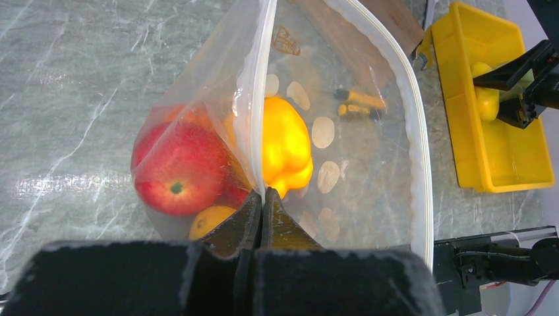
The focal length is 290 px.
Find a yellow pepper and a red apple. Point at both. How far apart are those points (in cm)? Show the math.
Yellow pepper: at (286, 141), depth ≈ 21.7 cm
Red apple: at (179, 164), depth ≈ 21.4 cm
Offset in the image plane ≈ 8.2 cm
Depth offset = 21.7 - 21.4 = 0.3 cm
Total distance = √(offset in the image plane² + depth offset²) = √(8.2² + 0.3²) = 8.2 cm
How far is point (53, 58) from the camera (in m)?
0.289
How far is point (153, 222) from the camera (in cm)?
29.7
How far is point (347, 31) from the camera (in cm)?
17.5
